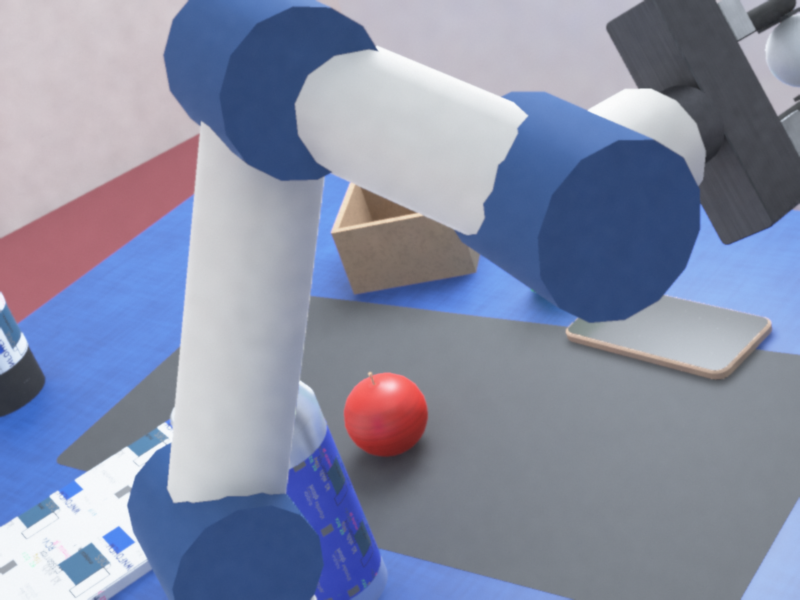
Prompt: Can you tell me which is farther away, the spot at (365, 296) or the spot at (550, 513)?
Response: spot at (365, 296)

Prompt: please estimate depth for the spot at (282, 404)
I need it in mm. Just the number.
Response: 661

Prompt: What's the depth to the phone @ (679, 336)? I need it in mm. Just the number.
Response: 1031

